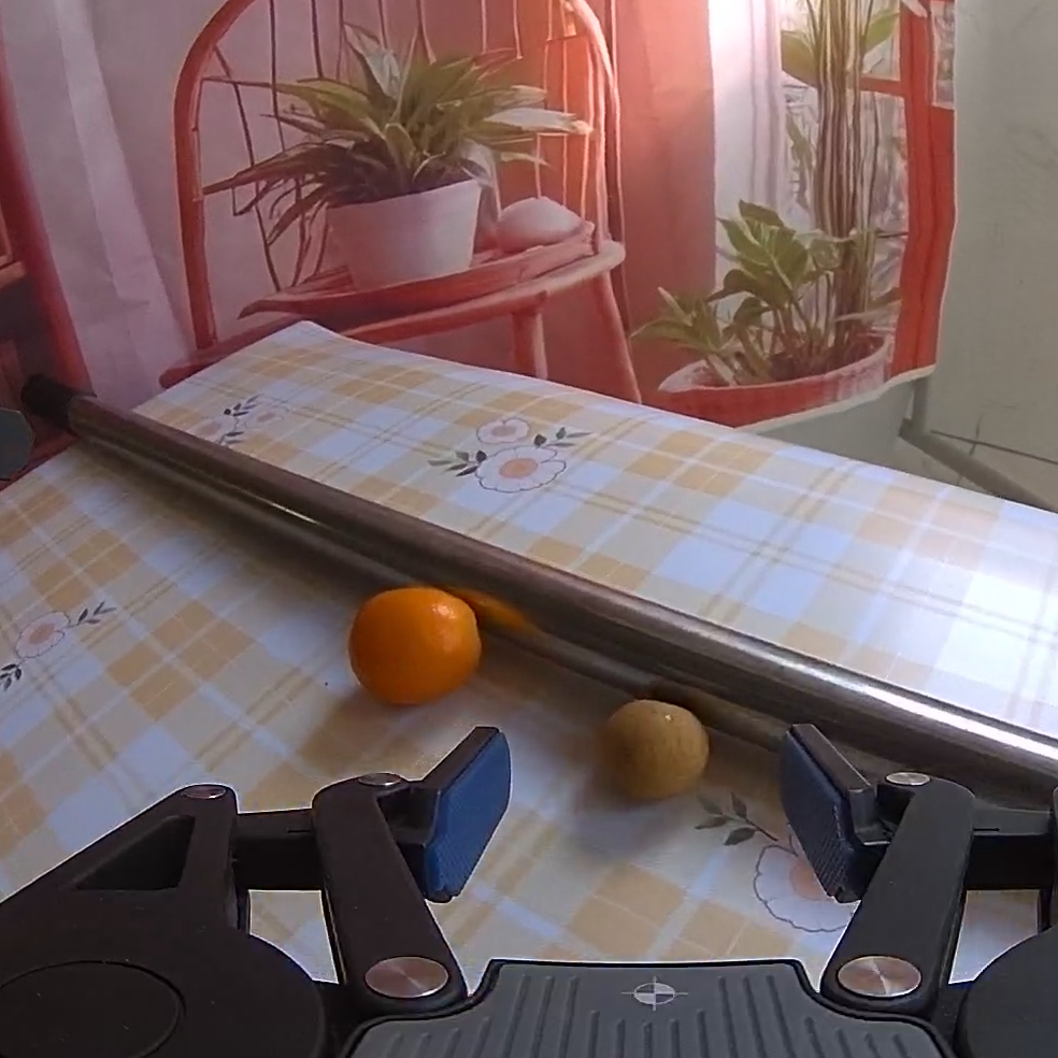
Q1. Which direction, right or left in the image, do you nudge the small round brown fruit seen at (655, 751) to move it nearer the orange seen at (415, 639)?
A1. Left.

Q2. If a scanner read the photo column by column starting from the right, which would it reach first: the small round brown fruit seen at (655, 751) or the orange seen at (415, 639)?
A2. The small round brown fruit.

